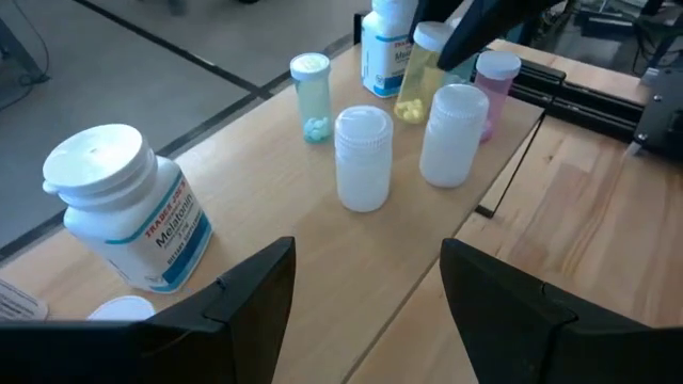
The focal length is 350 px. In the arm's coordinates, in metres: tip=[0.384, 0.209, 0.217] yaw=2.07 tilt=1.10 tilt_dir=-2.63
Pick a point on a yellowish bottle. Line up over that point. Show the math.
Yellowish bottle: pixel (417, 73)
Going straight down, the gripper lands at: (371, 345)
Offset right in the picture ≈ 0.035 m
Offset up in the picture ≈ 0.139 m
Picture right, in the arm's axes = (cos(yaw), sin(yaw)) = (cos(2.07), sin(2.07)) = (-0.479, 0.878)
Picture up, in the arm's axes = (-sin(yaw), cos(yaw)) = (-0.878, -0.479)
Move = offset right × picture right + offset up × picture up = 0.035 × (-0.479, 0.878) + 0.139 × (-0.878, -0.479) = (-0.139, -0.036) m
Goal = tip + move = (0.384, 0.209) + (-0.139, -0.036) = (0.245, 0.173) m
Distance to move = √((-0.139)² + (-0.036)²) = 0.144 m
Already lined up (within 0.02 m)? 0.144 ≥ 0.02, so no
